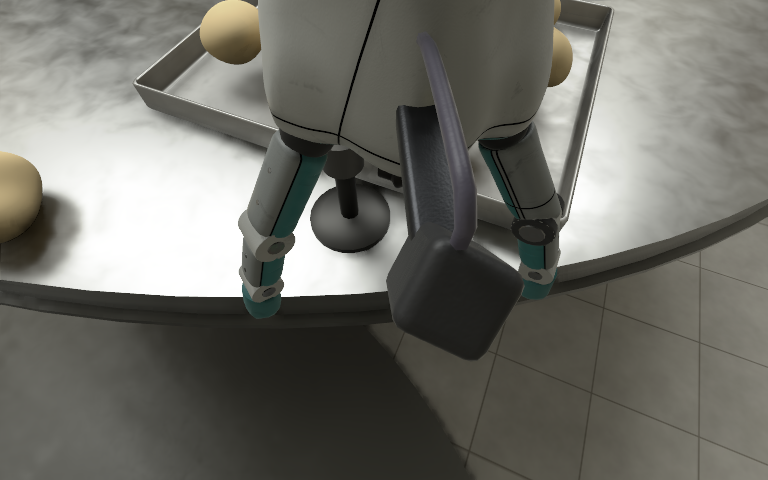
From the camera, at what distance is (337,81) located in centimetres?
9.7

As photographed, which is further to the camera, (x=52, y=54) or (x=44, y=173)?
(x=52, y=54)

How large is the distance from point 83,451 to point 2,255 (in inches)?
37.29

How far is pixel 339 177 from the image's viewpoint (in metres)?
0.378

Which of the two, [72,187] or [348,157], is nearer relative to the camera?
[348,157]

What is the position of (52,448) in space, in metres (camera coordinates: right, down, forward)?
(-0.948, 0.596, 1.088)

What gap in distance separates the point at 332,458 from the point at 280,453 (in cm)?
14.9

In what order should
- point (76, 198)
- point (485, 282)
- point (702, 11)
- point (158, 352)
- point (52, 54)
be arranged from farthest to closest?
point (158, 352) > point (702, 11) > point (52, 54) > point (76, 198) > point (485, 282)

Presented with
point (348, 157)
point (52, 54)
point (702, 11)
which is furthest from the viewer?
point (702, 11)

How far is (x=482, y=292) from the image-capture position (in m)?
0.061

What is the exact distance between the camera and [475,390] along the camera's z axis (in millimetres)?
1174

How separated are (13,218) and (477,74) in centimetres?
55.5

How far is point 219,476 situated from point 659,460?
4.048ft

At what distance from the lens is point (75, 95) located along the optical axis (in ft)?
1.975

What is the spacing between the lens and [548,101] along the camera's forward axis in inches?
22.93

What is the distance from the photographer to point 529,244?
0.164 meters

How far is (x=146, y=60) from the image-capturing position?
0.648 metres

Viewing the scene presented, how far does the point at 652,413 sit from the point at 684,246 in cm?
89.2

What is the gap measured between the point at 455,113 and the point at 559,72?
52.8 cm

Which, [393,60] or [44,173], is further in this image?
[44,173]

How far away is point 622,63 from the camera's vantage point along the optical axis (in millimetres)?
637

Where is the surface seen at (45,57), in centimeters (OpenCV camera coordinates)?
(-58.1, -31.3, 65.3)

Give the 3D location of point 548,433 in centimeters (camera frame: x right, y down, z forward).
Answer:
(48.1, 56.6, 111.3)
